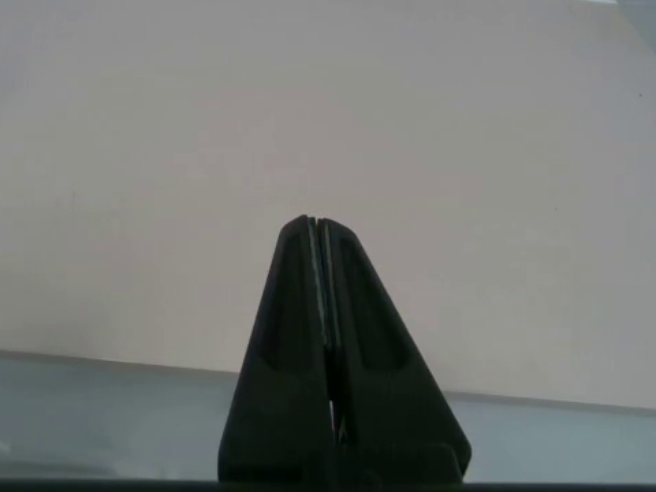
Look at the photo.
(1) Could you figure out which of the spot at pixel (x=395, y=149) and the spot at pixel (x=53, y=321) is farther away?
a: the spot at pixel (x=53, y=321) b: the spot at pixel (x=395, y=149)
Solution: b: the spot at pixel (x=395, y=149)
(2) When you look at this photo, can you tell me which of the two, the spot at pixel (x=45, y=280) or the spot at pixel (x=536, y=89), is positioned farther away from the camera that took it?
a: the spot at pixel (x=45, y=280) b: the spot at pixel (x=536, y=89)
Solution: b: the spot at pixel (x=536, y=89)
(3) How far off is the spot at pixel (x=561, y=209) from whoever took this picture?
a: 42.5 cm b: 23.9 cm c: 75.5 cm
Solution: a: 42.5 cm
